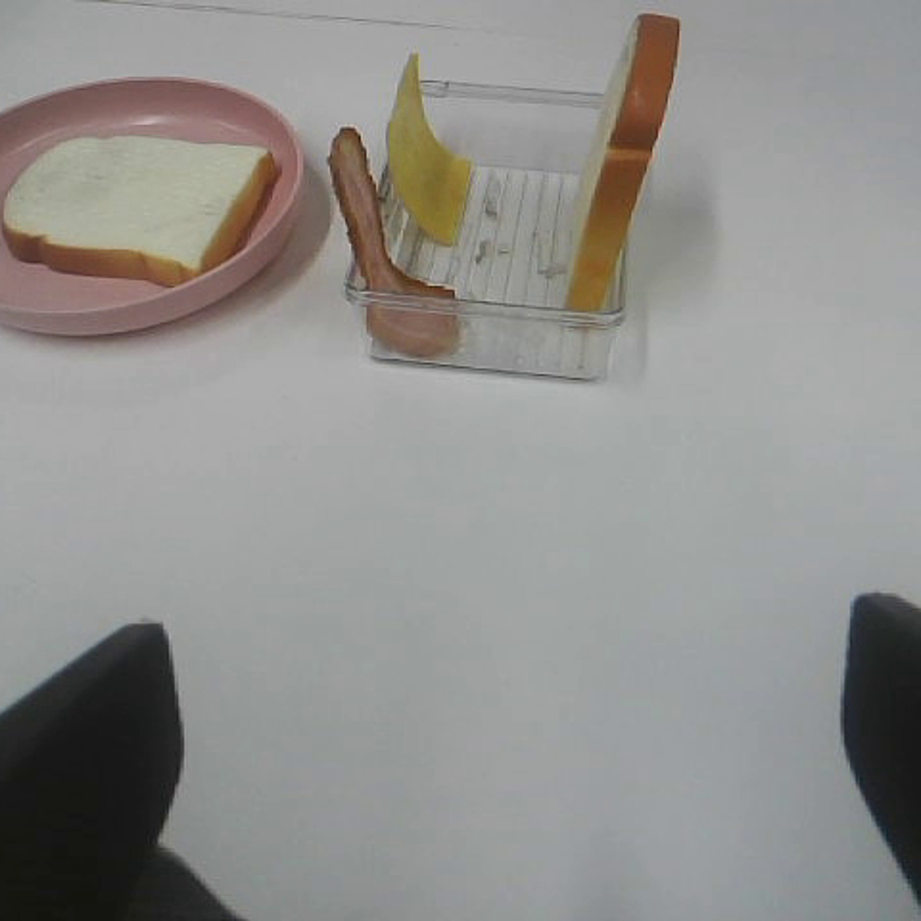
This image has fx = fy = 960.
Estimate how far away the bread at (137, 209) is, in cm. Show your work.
Actual size ≈ 13.0 cm
Opposite edges: (5, 198), (252, 219)
Size in the image = sqrt((252 - 5)^2 + (219 - 198)^2) = 248 px
Depth = focal length * actual size / size in the image = 960 * 13.0 / 248 = 50.3 cm
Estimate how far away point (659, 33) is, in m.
0.430
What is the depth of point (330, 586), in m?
0.403
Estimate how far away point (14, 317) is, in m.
0.472
